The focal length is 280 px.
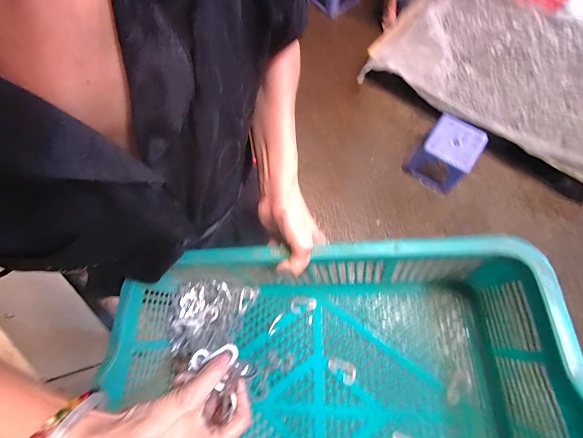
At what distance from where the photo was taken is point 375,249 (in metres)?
0.310

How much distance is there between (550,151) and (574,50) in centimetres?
62.2

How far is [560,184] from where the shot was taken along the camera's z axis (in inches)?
53.16

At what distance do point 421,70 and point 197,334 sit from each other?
155.9 cm

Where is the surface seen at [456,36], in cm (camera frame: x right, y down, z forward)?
(87.4, -96.5, 148.4)

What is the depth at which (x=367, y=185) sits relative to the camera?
1.465 m

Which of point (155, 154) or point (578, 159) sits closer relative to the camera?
point (155, 154)

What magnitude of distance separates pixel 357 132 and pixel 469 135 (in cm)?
52.4

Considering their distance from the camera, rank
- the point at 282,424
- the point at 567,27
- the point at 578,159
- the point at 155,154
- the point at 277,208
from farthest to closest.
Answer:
the point at 567,27
the point at 578,159
the point at 282,424
the point at 277,208
the point at 155,154

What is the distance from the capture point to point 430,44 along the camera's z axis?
1427 mm

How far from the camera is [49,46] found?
14.0 cm

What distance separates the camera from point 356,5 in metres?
1.661

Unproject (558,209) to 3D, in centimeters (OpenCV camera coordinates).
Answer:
(128.5, -4.5, 136.0)

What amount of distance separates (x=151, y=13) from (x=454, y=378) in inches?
18.28

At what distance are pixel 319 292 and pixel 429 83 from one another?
56.17 inches

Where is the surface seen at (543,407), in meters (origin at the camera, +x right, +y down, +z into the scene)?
(0.240, 0.179, 0.269)

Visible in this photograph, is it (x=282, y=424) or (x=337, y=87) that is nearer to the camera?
(x=282, y=424)

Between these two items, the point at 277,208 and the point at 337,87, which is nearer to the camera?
the point at 277,208

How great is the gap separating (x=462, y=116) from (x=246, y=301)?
139.8 cm

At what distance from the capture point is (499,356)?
328 mm

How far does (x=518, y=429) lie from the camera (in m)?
0.303

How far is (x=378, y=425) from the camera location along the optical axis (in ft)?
1.127

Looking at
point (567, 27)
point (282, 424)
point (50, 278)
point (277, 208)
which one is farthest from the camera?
point (567, 27)
